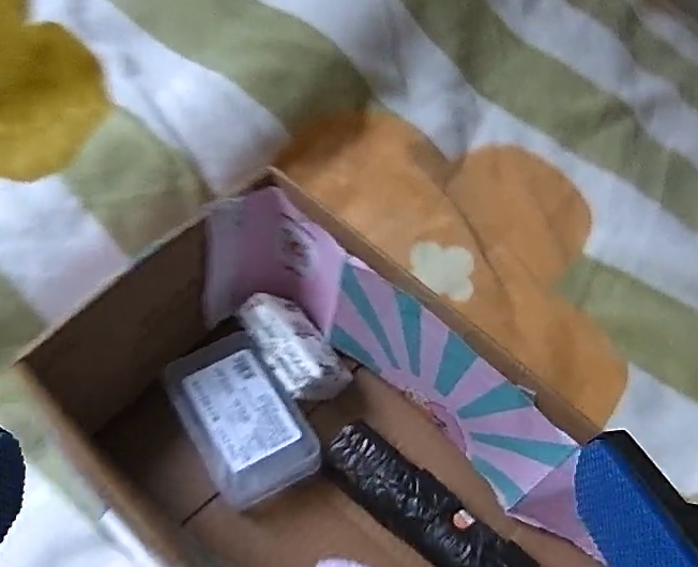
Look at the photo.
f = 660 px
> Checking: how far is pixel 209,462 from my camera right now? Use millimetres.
337mm.
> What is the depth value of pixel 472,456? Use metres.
0.361m.
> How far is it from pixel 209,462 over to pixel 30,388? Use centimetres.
10.6cm.
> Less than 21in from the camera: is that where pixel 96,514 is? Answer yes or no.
Yes.
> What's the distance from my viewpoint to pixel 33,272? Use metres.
0.369m.
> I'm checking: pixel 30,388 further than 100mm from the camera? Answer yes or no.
Yes.
